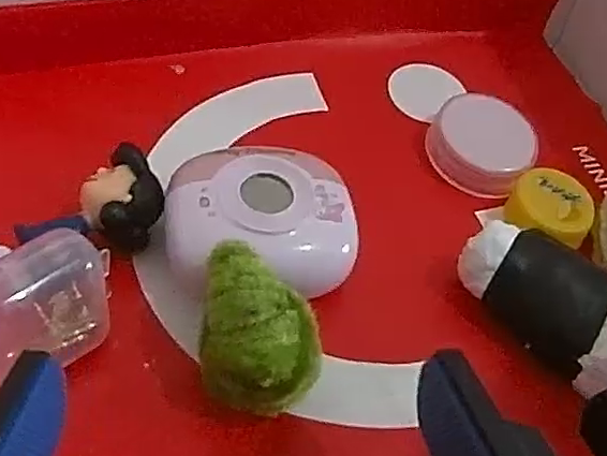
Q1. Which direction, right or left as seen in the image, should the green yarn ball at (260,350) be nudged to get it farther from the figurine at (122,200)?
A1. Right

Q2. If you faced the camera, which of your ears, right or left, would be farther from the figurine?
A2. Left

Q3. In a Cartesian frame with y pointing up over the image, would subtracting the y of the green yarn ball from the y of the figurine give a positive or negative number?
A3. Positive

